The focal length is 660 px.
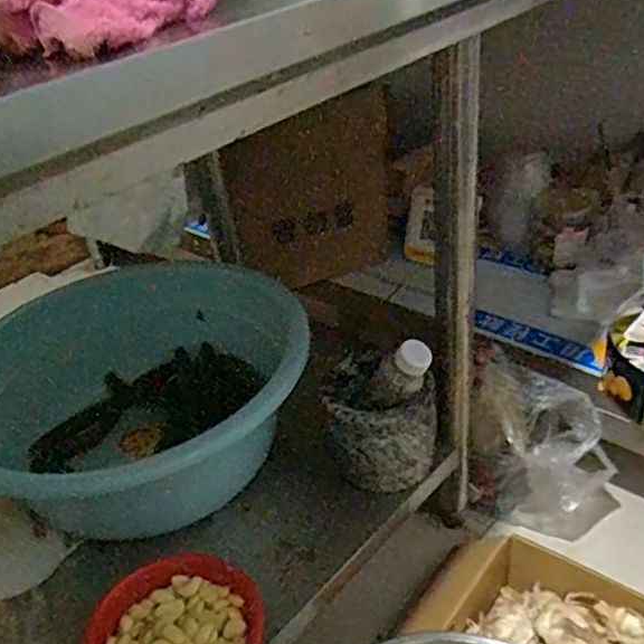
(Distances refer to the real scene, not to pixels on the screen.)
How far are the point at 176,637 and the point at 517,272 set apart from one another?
2.887 feet

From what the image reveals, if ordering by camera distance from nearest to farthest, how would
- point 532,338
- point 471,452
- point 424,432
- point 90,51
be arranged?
1. point 90,51
2. point 424,432
3. point 471,452
4. point 532,338

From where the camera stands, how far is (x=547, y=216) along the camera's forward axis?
1.27 meters

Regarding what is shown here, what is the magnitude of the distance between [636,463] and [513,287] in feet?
1.20

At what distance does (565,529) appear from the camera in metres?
1.00

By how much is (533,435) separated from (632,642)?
26.9 cm

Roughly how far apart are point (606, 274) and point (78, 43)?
102.4 centimetres

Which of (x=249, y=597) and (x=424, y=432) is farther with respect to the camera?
(x=424, y=432)

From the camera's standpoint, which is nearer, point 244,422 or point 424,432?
point 244,422

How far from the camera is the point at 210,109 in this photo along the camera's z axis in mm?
367

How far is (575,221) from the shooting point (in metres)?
1.24

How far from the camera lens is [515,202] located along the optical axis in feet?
4.30

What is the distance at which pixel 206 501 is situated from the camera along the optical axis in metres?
0.81

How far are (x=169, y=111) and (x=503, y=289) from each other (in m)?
0.98

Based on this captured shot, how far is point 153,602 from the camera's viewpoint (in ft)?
2.29

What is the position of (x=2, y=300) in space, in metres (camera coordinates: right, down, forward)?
(-0.463, -0.032, 0.933)

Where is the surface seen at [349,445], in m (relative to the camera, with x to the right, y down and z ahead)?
(0.034, 0.156, 0.828)

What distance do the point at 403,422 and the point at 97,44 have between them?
592 millimetres

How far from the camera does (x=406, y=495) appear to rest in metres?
0.86

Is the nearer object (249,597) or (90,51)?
(90,51)

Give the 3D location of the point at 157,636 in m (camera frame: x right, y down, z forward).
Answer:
(-0.168, 0.321, 0.656)

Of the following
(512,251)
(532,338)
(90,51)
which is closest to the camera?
(90,51)

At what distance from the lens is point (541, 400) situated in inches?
35.89
